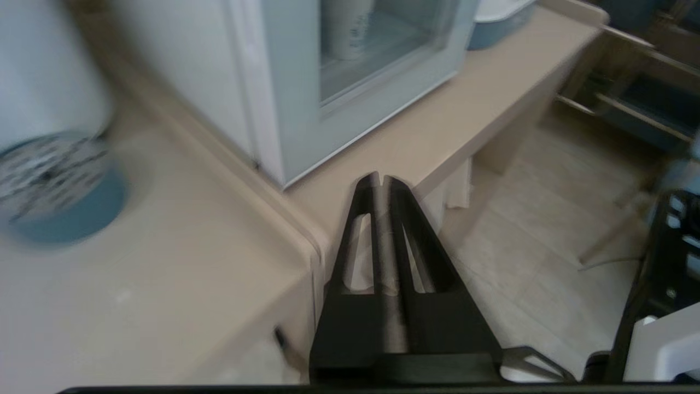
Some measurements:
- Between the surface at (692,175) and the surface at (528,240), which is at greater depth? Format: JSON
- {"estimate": "surface at (528,240)"}
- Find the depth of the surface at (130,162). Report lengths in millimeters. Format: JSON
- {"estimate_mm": 462}
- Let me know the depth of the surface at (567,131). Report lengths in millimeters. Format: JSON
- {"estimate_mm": 2010}
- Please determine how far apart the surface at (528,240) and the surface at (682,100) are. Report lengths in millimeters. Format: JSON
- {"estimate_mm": 1038}
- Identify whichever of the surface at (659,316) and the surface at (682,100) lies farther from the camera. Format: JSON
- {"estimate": "surface at (682,100)"}
